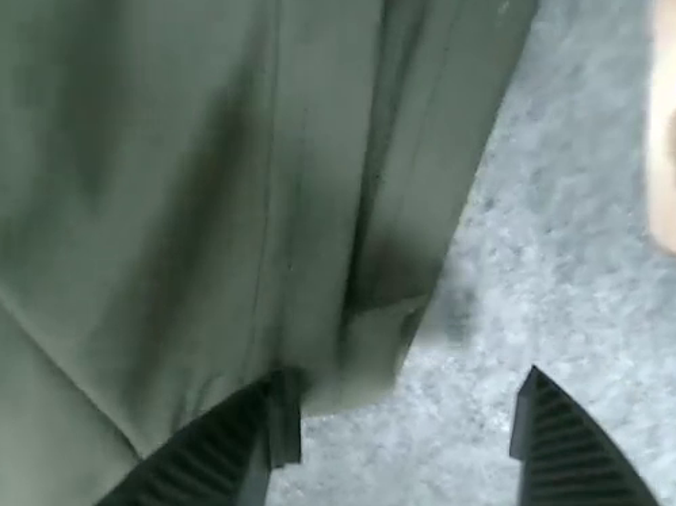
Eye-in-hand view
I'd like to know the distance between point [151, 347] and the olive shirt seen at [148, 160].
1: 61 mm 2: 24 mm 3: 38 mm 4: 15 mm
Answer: 3
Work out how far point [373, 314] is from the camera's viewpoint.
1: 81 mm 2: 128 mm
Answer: 2
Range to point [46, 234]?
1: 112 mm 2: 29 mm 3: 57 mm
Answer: 1
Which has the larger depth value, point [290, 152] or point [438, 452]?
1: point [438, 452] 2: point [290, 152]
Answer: 1
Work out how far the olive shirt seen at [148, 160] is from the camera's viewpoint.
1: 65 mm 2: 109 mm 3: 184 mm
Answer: 2
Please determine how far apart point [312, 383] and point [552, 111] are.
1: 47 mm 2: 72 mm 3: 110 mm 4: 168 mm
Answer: 2
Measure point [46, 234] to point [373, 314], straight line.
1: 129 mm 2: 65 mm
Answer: 2
